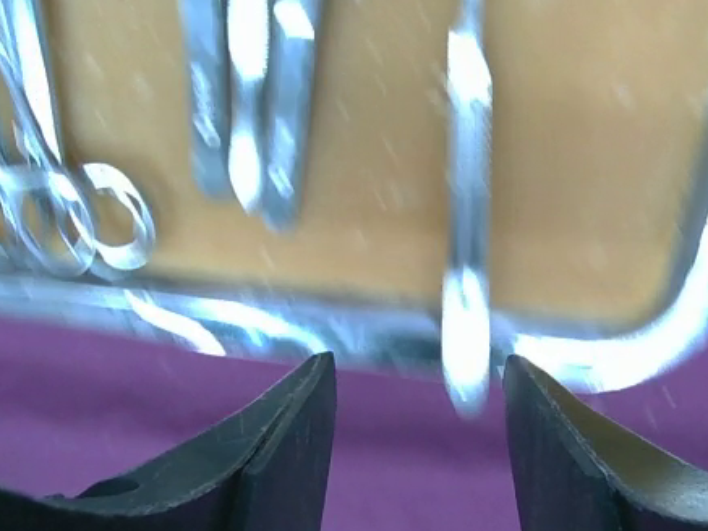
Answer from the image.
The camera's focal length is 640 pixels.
Query: Can you estimate how far pixel (4, 203) is from pixel (598, 263)?
a. 51.8 cm
b. 30.4 cm
c. 17.8 cm
Result: c
Query: what depth is pixel (305, 199) at
a. 41.0 cm
b. 19.2 cm
Result: b
Query: Pixel (558, 378) and pixel (525, 15): distance?
a. 11.0 cm
b. 18.2 cm
Result: a
Query: Say which is nearer to the lens: pixel (525, 15) or pixel (598, 263).
a. pixel (598, 263)
b. pixel (525, 15)
Result: b
Query: camera to pixel (4, 203) distance pls
a. 146.0 cm
b. 75.2 cm
c. 38.8 cm
d. 20.0 cm
Result: d
Query: Give me the range from the camera to pixel (558, 378).
a. 20.0 cm
b. 14.2 cm
Result: a
